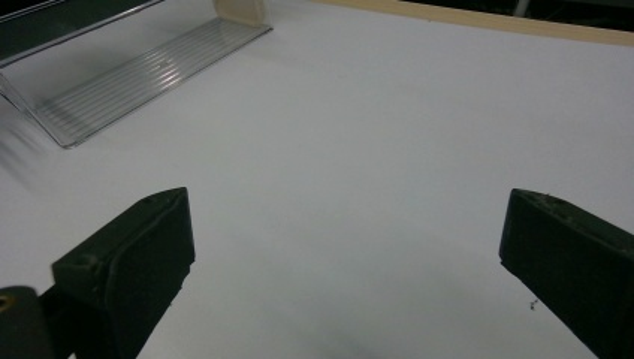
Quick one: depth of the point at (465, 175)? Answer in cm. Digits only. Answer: 19.9
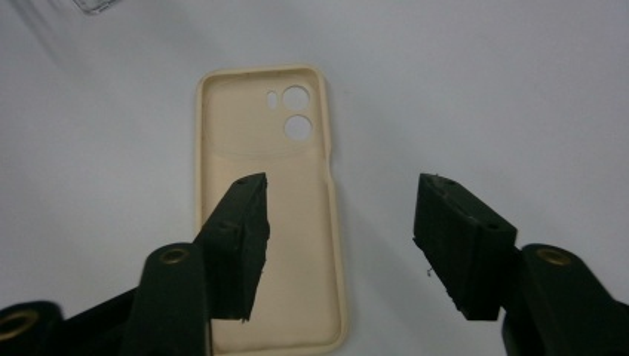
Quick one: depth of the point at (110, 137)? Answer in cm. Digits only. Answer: 20.1
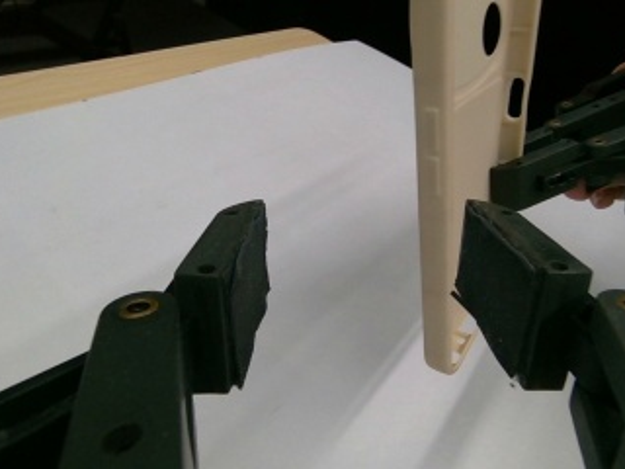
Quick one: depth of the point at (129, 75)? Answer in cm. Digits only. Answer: 44.7
